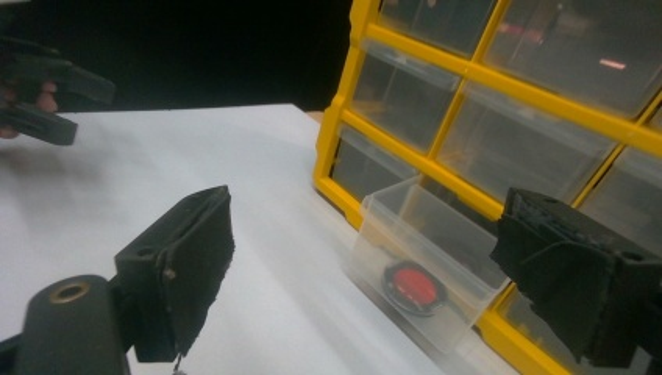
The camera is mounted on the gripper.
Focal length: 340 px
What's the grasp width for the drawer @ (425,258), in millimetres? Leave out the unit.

109

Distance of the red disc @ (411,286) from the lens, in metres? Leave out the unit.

0.267

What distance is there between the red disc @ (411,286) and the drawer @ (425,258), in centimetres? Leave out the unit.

3.5

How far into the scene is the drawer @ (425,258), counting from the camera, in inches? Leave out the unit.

9.6

